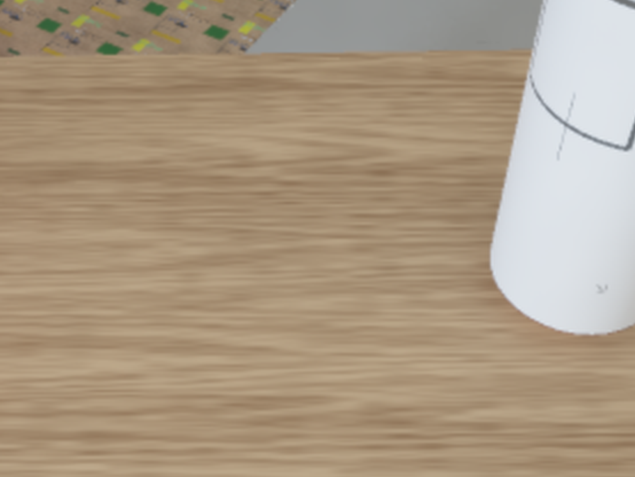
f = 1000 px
Input: Which is farther out, the point at x=507, y=267 or the point at x=301, y=40? Answer in a sentence.
Output: Between the point at x=507, y=267 and the point at x=301, y=40, the greater distance from the camera belongs to the point at x=301, y=40.
Input: Could you check which is nearer to the camera, the point at x=553, y=386 or the point at x=150, y=24? Answer in a sentence.
Output: Looking at the point at x=553, y=386 and the point at x=150, y=24, what sits nearer the lens is the point at x=553, y=386.
Input: I'd like the distance from the camera to the point at x=241, y=118. Answer in a sentence.
Output: In camera coordinates, the point at x=241, y=118 has a depth of 363 mm.
Input: depth of the point at x=354, y=207
Answer in a sentence.
Output: Looking through the camera, the point at x=354, y=207 is about 334 mm away.
Input: Work out how far the point at x=294, y=205 is from the camera's viewpoint. Answer in a sentence.
Output: The range from the camera to the point at x=294, y=205 is 335 mm.
Input: How distant is the point at x=301, y=40 from the point at x=553, y=386? Answer in a sentence.
Output: Between the point at x=553, y=386 and the point at x=301, y=40, the distance is 599 mm.
